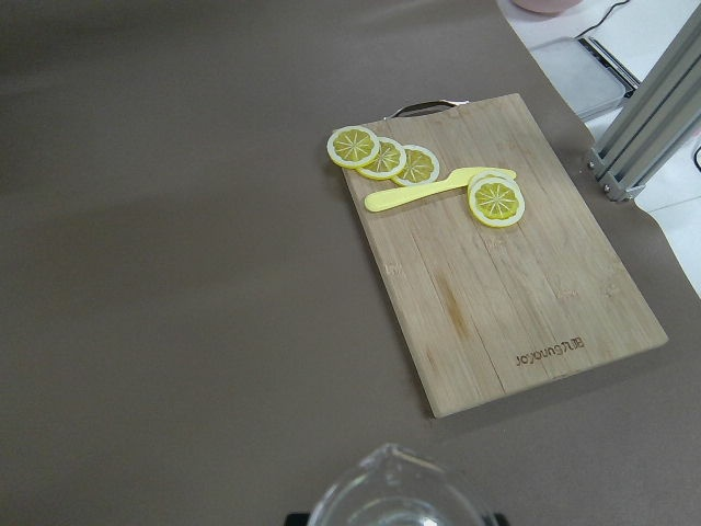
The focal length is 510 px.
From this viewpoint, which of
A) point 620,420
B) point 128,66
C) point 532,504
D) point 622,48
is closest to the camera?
point 532,504

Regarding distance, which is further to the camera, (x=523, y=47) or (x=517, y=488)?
(x=523, y=47)

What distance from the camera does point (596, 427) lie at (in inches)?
17.80

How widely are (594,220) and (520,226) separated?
0.270 feet

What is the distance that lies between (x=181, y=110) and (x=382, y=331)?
354 mm

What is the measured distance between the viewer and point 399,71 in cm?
64.5

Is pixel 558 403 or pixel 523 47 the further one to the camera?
pixel 523 47

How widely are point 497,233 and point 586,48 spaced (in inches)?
18.95

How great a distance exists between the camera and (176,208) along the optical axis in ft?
1.744

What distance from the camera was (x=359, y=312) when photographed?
490mm

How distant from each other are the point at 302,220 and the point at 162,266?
5.80 inches

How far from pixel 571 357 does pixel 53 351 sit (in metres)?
0.469

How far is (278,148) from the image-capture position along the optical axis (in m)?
0.577

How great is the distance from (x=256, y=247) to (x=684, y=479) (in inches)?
17.41

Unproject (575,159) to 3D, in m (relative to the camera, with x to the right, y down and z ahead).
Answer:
(0.259, -0.118, 0.587)

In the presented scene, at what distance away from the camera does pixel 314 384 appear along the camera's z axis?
0.455 metres

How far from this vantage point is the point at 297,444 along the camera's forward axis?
43.1 centimetres

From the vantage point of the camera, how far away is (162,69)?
623 mm

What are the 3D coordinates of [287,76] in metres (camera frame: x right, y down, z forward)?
(-0.080, -0.231, 0.631)

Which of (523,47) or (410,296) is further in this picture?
(523,47)

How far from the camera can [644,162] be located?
509 mm

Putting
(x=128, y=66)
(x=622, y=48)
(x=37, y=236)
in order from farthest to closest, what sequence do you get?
1. (x=622, y=48)
2. (x=128, y=66)
3. (x=37, y=236)

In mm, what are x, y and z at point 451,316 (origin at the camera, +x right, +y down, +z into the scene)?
(94, 52, 476)
